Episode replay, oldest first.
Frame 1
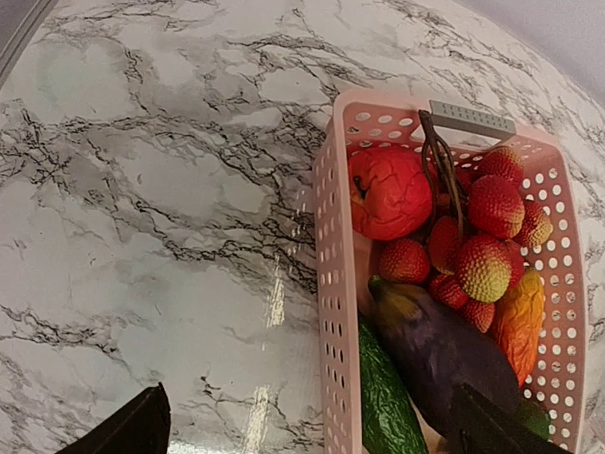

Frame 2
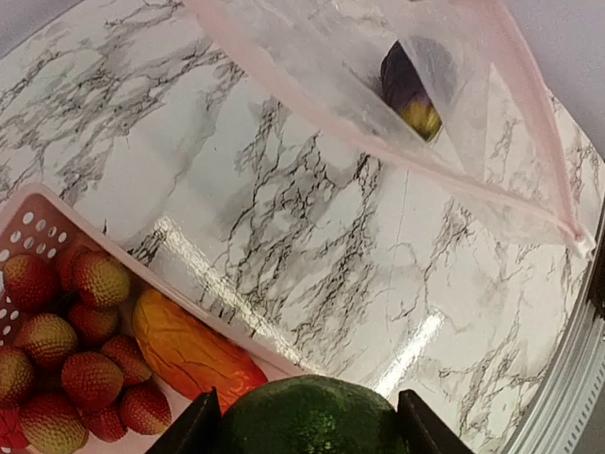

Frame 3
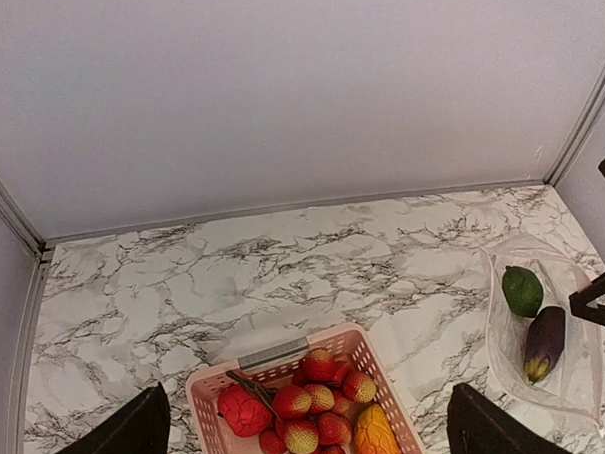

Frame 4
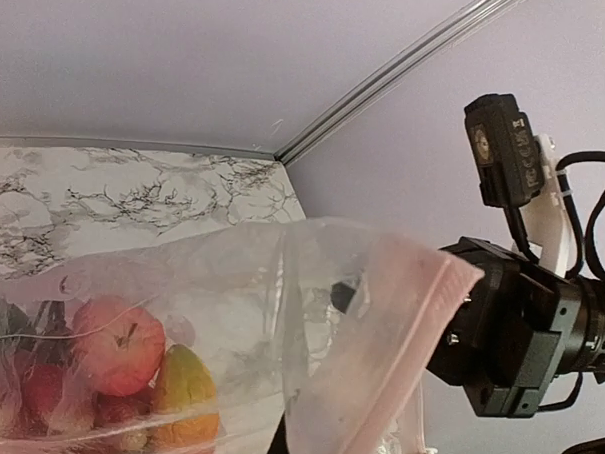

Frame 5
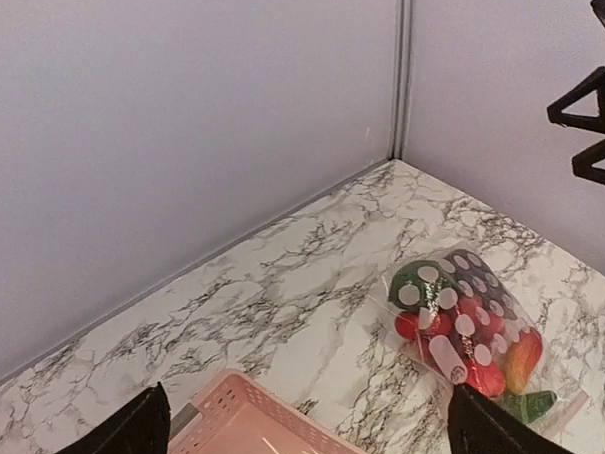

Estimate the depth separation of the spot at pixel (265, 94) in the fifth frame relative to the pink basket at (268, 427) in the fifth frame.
7.1 inches
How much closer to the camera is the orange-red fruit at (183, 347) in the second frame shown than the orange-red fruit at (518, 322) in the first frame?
1.4 inches
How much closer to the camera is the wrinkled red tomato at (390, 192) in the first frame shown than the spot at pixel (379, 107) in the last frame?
21.8 inches
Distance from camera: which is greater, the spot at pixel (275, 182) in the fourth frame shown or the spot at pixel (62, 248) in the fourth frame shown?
the spot at pixel (275, 182) in the fourth frame shown
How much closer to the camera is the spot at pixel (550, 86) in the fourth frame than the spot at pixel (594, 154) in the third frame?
4.6 inches
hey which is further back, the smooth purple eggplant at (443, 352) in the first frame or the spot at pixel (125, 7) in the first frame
the spot at pixel (125, 7) in the first frame
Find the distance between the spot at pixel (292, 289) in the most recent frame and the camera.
21.1 inches
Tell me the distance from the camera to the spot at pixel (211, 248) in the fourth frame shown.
18.8 inches
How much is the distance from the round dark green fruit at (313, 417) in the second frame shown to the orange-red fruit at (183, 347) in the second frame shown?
5.6 inches
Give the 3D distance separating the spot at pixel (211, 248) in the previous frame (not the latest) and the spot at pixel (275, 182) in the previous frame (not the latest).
10.3 inches
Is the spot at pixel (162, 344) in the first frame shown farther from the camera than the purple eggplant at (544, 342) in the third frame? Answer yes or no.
no
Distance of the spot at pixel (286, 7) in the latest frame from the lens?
18.8 inches
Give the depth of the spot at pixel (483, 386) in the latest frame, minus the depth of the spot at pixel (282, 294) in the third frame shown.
-6.6 inches
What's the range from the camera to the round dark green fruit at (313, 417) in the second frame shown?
2.7 inches
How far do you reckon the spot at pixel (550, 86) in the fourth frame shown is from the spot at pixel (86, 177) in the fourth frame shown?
29.1 inches
